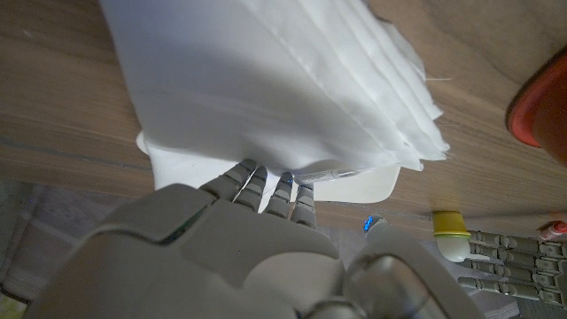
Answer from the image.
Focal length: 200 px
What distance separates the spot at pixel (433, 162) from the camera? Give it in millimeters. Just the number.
194

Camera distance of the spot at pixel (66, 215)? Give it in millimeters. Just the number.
439

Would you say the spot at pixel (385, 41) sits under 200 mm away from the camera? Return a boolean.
true

